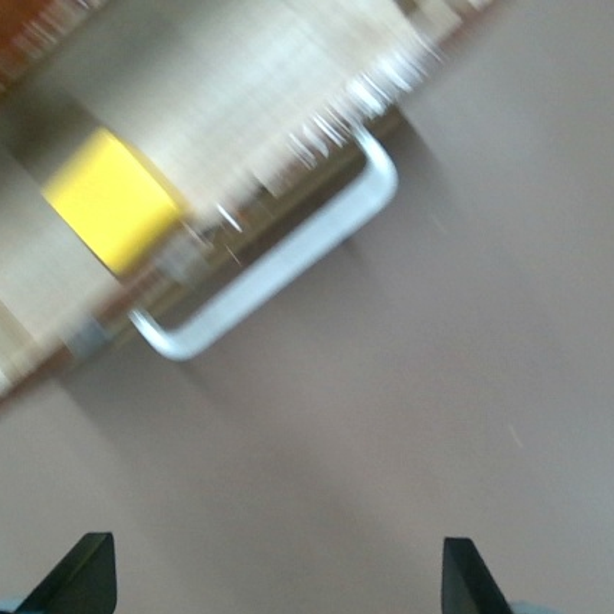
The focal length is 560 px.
Question: Determine the lateral and vertical displacement of the end effector required to align it with the yellow block located at <110, 193> in the tool frame. (Unit: metres)
Answer: 0.095 left; 0.124 up

Question: how to center the jaws on the drawer located at <248, 100>? left or right, up or down, how much
(Unit: metres)
Answer: 0.029 left; 0.183 up

Question: What is the projected distance from the fingertips to the yellow block located at <110, 193> along the approach direction (metres)? Digits only.
Answer: 0.136

Question: Measured only along the gripper's pointing direction, how far away from the fingertips is the drawer located at <248, 100> (metres)? Digits only.
Answer: 0.177

